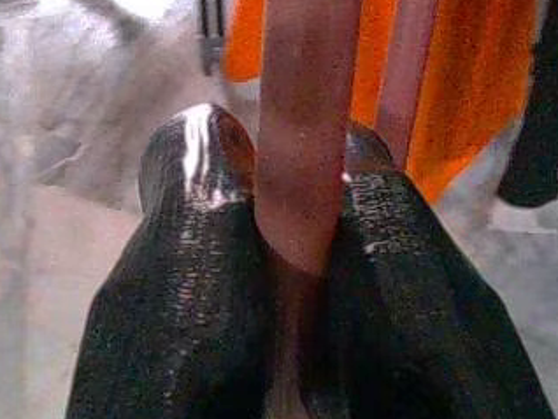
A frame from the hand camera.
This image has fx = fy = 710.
I'm trying to tell which is farther from the camera, the point at <532, 132> or the point at <169, 318>.
=> The point at <532, 132>.
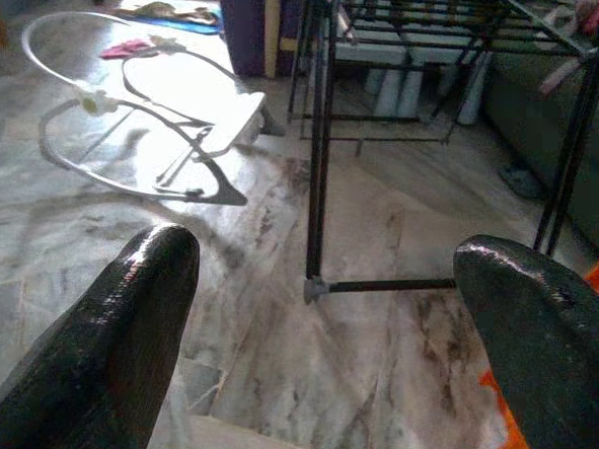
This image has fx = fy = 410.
I'm trying to tell which is farther from the camera, the point at <523, 301> or the point at <303, 373>.
=> The point at <303, 373>.
